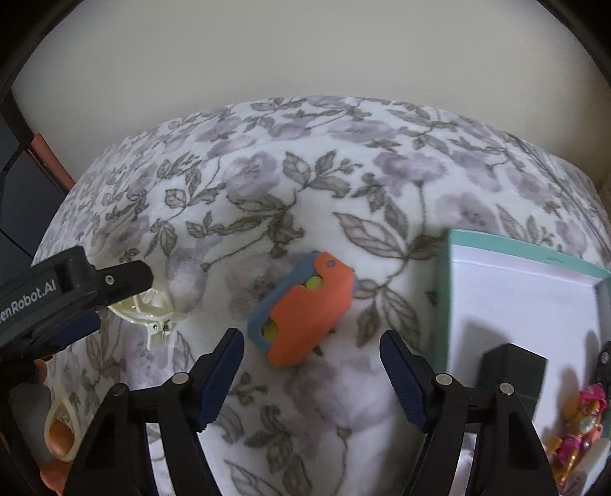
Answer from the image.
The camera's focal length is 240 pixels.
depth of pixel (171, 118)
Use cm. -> It's 38.3 cm away.
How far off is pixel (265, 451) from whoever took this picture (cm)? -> Depth: 11.1 cm.
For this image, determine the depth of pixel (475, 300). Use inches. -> 5.1 in from the camera.
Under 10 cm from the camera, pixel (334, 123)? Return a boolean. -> False
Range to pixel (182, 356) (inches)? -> About 5.7 in.
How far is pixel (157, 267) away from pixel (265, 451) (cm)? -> They're about 17.9 cm apart.
